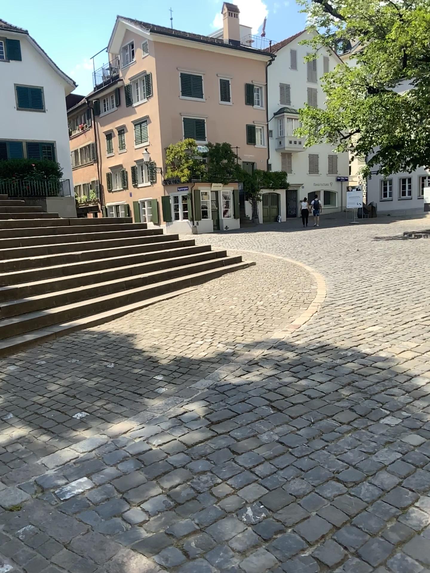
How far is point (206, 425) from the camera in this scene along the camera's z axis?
3281 mm

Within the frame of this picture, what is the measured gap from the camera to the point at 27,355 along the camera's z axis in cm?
487

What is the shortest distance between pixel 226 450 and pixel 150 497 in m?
0.60

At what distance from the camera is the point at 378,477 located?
2.57 meters

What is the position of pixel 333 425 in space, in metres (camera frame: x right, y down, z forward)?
(0.78, 0.93, 3.18)

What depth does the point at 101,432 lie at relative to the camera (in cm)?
327

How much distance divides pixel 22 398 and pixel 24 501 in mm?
1490

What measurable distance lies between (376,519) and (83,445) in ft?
5.98

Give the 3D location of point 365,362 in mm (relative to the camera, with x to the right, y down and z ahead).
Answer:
(1348, 704, 4328)

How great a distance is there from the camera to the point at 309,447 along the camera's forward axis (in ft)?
9.55

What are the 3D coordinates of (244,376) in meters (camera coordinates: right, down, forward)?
(0.25, 0.80, 4.20)

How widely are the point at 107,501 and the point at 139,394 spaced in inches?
57.3

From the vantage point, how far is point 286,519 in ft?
7.46

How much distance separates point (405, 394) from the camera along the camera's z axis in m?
3.60

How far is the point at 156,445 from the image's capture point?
9.95ft

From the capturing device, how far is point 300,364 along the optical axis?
4.40 meters
